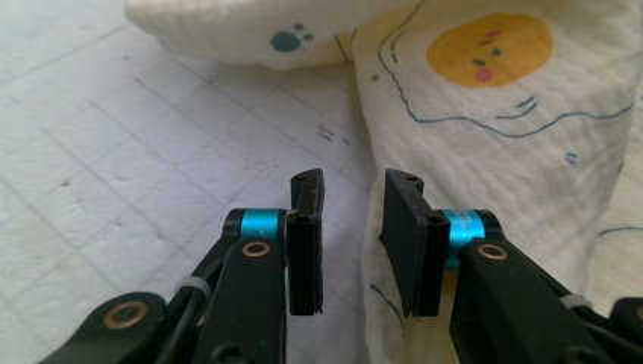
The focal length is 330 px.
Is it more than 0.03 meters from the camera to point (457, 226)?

yes

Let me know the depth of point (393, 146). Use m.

0.111

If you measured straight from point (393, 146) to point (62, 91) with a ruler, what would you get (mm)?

132

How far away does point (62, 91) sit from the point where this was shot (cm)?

13.1

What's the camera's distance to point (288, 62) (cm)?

14.6

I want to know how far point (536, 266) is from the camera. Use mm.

68

